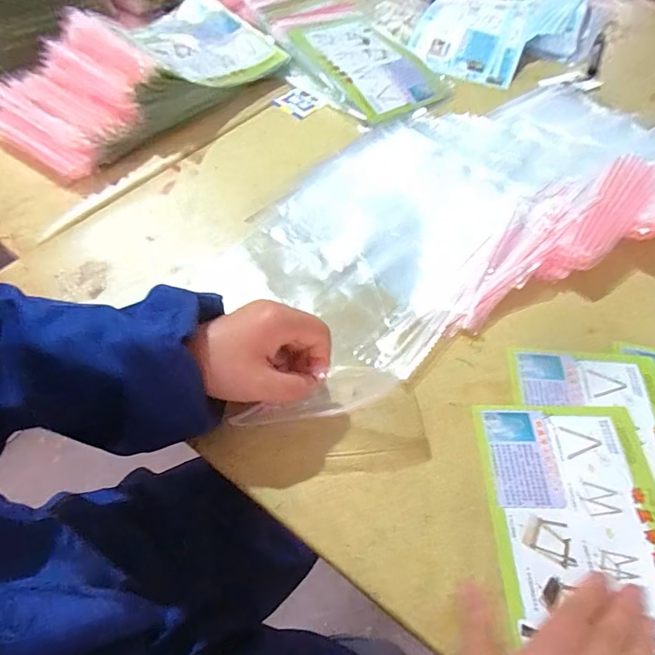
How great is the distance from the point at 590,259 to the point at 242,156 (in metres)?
0.419

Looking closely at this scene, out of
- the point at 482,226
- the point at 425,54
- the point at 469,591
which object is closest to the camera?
the point at 469,591

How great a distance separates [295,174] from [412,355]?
0.281m

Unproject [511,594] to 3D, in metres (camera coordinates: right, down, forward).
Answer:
(0.133, 0.193, 0.315)

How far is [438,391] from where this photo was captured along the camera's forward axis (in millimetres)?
409

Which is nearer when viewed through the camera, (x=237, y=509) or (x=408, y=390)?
(x=408, y=390)

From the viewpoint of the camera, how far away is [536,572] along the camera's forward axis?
324mm

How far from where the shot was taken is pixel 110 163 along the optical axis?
554 mm

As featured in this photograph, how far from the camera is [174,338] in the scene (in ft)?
1.091

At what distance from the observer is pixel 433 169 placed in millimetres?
558

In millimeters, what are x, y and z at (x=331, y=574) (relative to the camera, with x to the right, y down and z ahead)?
(8, 534, 940)

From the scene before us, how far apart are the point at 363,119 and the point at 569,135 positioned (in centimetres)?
26.5

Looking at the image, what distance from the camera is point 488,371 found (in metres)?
0.426

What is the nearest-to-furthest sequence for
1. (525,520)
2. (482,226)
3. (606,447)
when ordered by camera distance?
(525,520)
(606,447)
(482,226)

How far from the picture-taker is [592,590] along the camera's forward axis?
1.019 feet

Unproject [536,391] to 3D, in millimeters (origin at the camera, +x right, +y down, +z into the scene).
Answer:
(191, 60, 413)

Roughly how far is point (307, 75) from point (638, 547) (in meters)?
0.681

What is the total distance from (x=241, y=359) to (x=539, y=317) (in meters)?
0.311

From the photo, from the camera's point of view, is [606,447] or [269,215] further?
[269,215]

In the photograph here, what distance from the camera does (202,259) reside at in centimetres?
48.4

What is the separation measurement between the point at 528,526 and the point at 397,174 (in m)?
0.407

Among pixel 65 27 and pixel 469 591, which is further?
pixel 65 27

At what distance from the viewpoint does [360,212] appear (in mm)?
530
